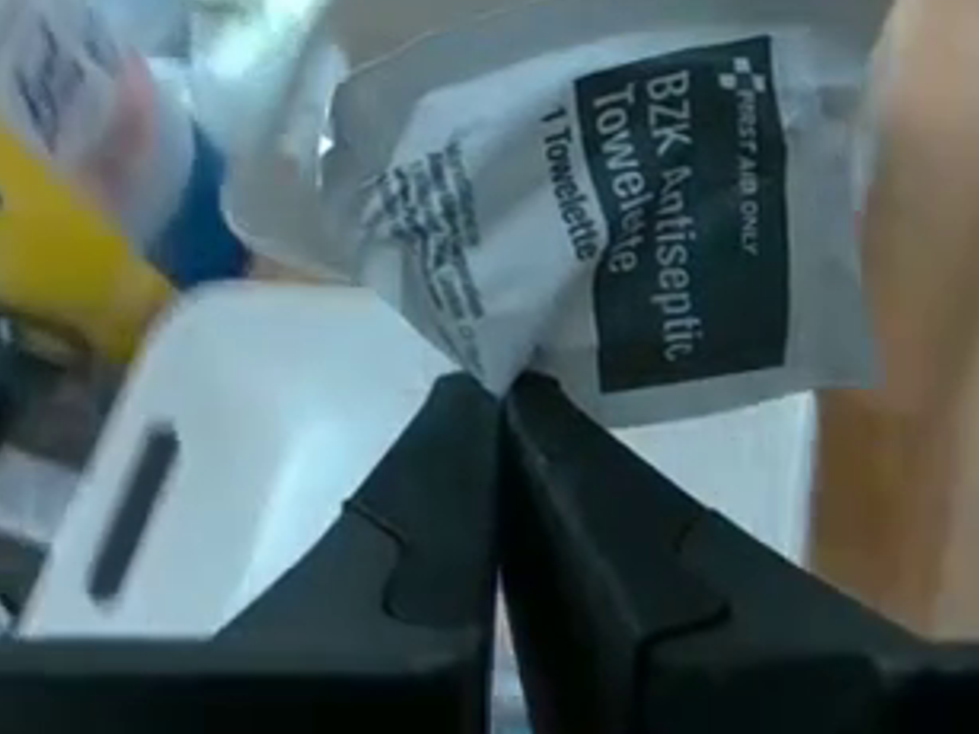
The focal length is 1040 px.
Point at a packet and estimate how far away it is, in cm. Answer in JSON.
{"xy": [588, 167], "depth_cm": 9.9}
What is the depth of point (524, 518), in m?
0.086
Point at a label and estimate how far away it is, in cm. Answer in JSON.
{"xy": [674, 119], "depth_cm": 9.9}
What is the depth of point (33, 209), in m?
0.327
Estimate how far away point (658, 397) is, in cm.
10.5
